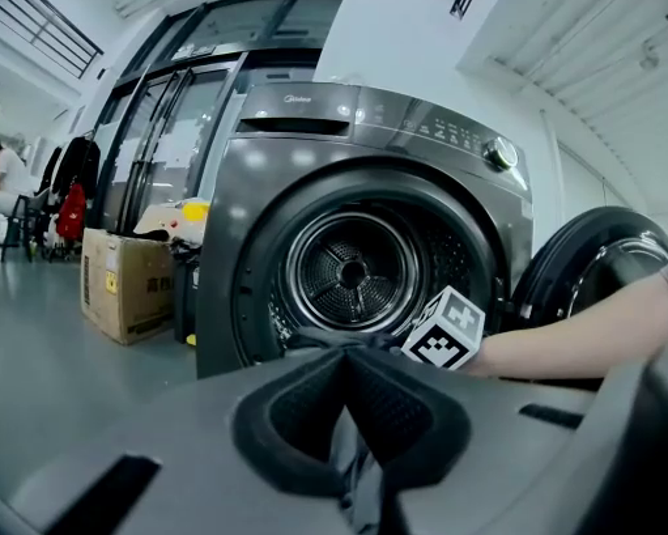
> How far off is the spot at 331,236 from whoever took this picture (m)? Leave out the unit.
0.761
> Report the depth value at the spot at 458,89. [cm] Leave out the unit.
109.0
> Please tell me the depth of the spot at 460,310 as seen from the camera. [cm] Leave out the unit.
21.2
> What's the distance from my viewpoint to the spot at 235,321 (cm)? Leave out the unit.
28.7
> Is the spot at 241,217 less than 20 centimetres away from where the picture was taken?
no
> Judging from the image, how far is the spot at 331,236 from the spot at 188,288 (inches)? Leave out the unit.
28.4
